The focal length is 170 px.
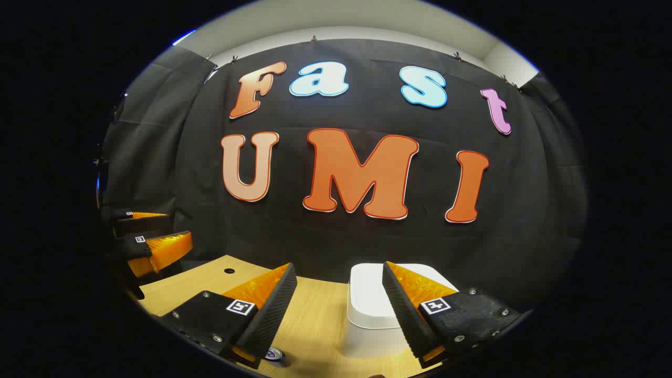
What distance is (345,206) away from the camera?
0.549 meters

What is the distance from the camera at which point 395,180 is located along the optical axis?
1.703 feet

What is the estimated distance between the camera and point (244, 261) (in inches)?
25.96

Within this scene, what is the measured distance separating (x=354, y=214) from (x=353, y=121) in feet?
1.161

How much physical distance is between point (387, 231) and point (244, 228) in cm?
56.9

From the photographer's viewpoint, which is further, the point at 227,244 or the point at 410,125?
the point at 227,244

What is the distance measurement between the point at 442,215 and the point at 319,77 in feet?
2.439

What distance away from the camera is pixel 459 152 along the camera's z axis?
1.551 ft

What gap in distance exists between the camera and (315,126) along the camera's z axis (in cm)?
52.3

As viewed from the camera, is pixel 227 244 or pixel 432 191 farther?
pixel 227 244

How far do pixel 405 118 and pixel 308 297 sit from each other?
0.798 m

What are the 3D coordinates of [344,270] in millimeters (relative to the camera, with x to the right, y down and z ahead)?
(30, 338, 593)

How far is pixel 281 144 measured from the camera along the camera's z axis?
21.33 inches

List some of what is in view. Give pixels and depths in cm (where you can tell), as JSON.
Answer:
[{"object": "white bin", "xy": [376, 309]}, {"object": "worktop", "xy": [315, 315], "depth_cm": 40.5}]

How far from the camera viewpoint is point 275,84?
518mm

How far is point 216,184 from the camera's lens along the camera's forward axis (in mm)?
602

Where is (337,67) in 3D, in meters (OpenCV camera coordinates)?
(0.001, -0.563, 0.487)

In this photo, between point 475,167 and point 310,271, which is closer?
point 475,167
